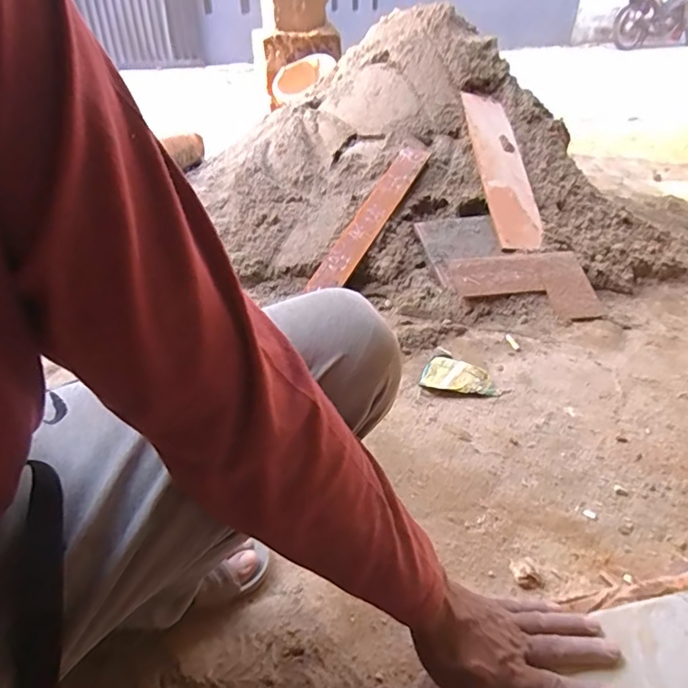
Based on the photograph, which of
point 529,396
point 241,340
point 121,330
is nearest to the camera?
point 121,330

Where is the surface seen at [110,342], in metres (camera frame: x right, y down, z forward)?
(-0.109, -0.001, 0.238)

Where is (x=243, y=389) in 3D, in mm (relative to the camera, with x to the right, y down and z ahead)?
(-54, 25, 275)

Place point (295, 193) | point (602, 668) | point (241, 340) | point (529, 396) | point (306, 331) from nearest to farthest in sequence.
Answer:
point (241, 340)
point (306, 331)
point (602, 668)
point (529, 396)
point (295, 193)

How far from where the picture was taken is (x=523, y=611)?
0.47 m

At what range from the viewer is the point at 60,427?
15.38 inches

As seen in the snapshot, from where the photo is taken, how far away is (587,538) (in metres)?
0.66

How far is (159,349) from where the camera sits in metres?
0.25

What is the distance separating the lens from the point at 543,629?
1.501ft

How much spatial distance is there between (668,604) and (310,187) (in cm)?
111.9

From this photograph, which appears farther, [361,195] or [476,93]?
[476,93]

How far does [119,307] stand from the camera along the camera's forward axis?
0.23 meters

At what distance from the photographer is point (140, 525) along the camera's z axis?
0.34 meters

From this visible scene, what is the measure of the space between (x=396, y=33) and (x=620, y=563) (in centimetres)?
151.2

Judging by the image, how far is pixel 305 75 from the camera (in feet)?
7.46

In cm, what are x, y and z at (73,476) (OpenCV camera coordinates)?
(-19.0, 9.3, 35.3)

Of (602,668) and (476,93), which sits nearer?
(602,668)

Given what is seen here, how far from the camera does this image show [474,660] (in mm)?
407

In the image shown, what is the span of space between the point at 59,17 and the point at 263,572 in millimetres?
565

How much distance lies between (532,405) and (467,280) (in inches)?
12.38

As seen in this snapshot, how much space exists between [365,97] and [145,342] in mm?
1430

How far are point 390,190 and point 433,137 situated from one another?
8.55 inches

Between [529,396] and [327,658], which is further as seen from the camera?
[529,396]
